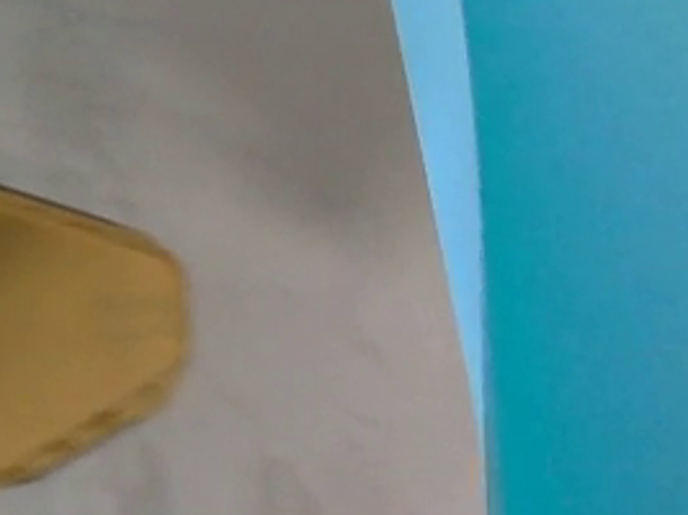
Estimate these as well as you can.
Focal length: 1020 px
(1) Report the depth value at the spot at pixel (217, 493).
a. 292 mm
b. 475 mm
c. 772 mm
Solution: a. 292 mm
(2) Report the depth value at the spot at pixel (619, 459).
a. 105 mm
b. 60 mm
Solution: a. 105 mm
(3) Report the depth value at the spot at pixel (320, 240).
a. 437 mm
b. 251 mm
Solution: b. 251 mm
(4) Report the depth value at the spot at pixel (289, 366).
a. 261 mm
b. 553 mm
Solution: a. 261 mm
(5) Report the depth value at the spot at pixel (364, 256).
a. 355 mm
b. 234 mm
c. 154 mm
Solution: b. 234 mm
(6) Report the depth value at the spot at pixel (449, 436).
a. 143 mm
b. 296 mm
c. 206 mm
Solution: c. 206 mm
